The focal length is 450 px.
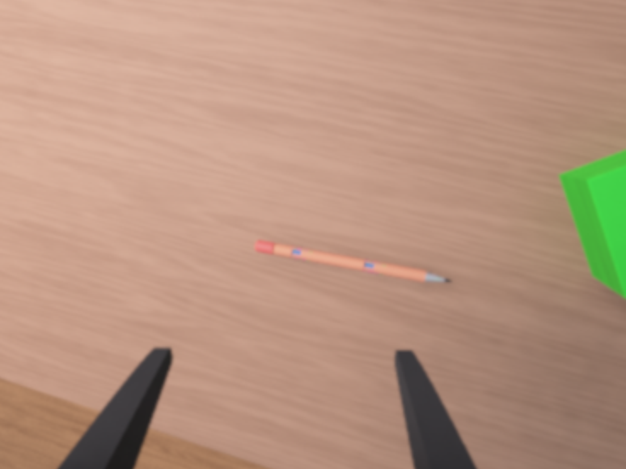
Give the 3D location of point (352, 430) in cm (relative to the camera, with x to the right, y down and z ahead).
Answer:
(3.1, 15.5, 34.5)

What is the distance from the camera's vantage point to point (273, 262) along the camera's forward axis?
0.330 meters

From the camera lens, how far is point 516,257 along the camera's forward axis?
29.8 centimetres

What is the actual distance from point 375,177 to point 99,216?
0.710 ft

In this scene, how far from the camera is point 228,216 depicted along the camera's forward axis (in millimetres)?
330

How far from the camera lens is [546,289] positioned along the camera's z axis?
298 mm

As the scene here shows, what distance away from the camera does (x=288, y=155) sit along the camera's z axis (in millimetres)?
313

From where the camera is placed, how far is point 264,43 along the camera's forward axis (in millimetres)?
302

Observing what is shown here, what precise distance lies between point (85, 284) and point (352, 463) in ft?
0.860

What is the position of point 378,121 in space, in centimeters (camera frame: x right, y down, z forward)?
(4.3, -7.4, 29.8)

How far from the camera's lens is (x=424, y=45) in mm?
284

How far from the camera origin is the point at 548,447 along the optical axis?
31.8cm

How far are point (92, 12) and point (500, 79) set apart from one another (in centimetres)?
28.1
